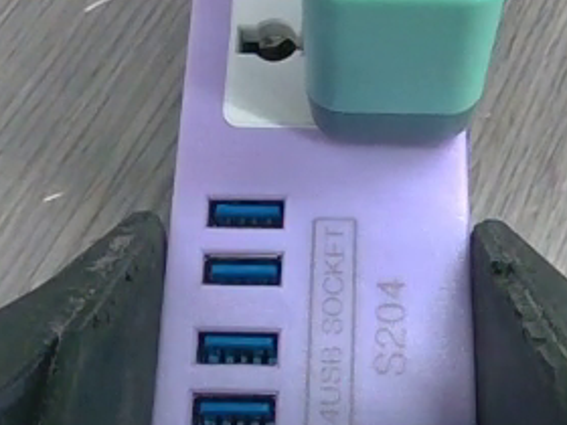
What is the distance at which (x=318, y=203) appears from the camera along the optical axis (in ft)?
0.463

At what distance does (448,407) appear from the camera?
131 millimetres

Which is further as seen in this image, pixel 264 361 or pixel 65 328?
pixel 264 361

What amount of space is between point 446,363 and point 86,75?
0.104m

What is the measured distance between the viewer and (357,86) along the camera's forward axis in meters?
0.123

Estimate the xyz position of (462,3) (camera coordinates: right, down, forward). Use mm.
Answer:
(22, -25, 103)

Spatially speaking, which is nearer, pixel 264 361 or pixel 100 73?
pixel 264 361

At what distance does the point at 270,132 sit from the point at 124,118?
53mm

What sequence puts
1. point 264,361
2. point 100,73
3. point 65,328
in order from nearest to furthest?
1. point 65,328
2. point 264,361
3. point 100,73

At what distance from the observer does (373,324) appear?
0.442 ft

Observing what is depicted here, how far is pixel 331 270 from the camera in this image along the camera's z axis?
13.8 cm

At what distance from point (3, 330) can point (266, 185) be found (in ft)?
0.182

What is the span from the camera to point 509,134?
0.592 ft

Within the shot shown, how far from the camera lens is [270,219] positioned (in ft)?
0.466

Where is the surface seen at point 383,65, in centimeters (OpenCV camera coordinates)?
(1.4, -2.0, 11.7)

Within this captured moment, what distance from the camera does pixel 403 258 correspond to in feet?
0.451

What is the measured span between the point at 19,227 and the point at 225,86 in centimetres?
5.8

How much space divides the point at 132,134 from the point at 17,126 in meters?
0.025

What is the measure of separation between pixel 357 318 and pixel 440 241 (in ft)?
0.059

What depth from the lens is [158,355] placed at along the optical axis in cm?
13.7

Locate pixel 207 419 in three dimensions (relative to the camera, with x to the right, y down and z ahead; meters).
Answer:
(-0.011, 0.031, 0.134)

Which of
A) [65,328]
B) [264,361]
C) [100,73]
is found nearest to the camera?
[65,328]
